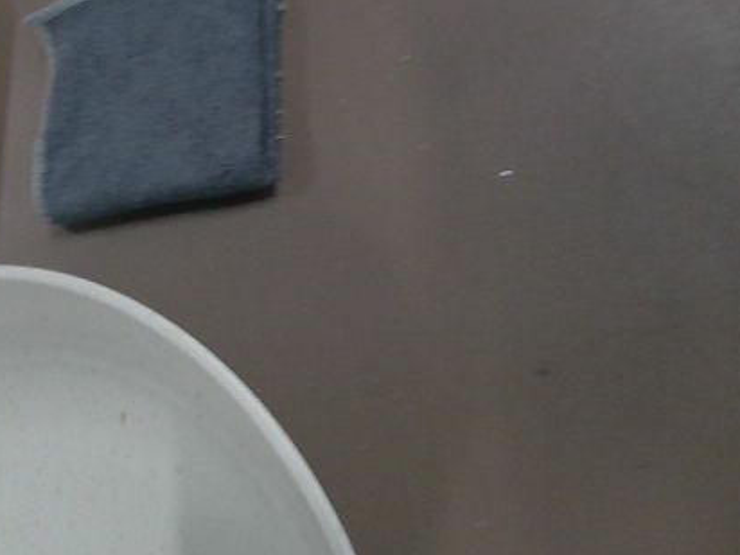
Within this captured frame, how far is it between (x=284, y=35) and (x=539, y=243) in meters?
0.151

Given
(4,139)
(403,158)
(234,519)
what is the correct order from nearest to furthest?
(234,519) → (403,158) → (4,139)

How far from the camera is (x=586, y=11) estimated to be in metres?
0.318

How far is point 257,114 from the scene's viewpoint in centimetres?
35.1

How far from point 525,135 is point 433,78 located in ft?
0.152

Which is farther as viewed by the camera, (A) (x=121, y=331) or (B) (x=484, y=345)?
(B) (x=484, y=345)

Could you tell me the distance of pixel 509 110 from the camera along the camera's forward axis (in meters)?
0.321

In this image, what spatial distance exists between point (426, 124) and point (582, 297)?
9.3 cm

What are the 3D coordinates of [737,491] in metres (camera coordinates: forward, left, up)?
(0.262, -0.114, -0.066)

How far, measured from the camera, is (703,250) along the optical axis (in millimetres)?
283

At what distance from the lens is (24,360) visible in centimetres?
19.2

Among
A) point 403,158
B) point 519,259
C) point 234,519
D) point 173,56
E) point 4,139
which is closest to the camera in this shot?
point 234,519

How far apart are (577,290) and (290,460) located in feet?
0.513

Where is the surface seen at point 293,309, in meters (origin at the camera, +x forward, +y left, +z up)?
(0.334, 0.031, -0.013)

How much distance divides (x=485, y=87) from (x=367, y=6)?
68 millimetres

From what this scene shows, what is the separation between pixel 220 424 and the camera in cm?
17.8

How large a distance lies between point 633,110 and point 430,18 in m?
0.092

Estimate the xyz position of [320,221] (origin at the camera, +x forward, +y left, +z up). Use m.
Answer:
(0.339, 0.020, 0.023)

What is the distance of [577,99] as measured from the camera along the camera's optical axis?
0.312m

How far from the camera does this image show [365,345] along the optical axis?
319 mm

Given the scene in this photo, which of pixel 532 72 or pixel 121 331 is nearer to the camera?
pixel 121 331

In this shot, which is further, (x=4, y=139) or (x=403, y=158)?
(x=4, y=139)

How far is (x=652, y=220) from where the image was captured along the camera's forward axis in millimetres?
291
